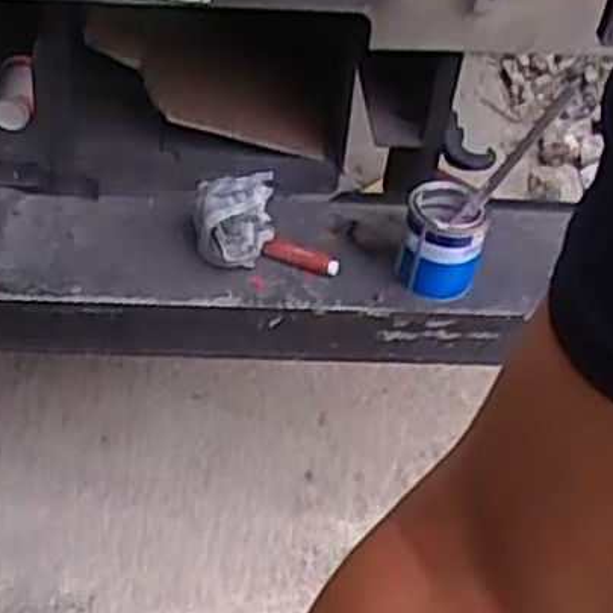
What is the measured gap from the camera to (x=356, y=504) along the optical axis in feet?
5.02

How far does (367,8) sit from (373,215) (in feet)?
1.01

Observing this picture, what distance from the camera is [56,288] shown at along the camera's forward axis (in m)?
1.18

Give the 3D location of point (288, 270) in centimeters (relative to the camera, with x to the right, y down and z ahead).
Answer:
(-2.4, -4.6, 123.9)

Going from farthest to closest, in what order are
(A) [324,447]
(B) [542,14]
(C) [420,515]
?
(A) [324,447], (B) [542,14], (C) [420,515]

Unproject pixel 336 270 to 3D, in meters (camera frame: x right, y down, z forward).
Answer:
(0.038, -0.046, 1.248)

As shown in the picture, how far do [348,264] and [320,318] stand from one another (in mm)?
86

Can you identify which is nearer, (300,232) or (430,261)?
(430,261)

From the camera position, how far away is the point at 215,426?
159.8 cm

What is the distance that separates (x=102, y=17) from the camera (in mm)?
1216

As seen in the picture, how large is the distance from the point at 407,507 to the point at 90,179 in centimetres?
99.8

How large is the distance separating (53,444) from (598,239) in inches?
51.94

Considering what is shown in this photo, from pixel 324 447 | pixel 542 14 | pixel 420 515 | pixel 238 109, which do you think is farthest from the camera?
pixel 324 447

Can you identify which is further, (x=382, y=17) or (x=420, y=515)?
(x=382, y=17)

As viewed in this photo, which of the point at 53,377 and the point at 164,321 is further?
the point at 53,377

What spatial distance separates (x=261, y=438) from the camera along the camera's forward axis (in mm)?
1583

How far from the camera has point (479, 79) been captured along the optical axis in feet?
7.60

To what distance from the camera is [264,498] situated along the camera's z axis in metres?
1.50

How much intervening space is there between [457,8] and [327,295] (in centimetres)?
37.0

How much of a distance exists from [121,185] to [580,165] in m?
1.17

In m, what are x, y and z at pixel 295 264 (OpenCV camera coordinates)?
(-0.015, -0.054, 1.246)

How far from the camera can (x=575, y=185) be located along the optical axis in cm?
209.2

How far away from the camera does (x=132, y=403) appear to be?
1.59 m
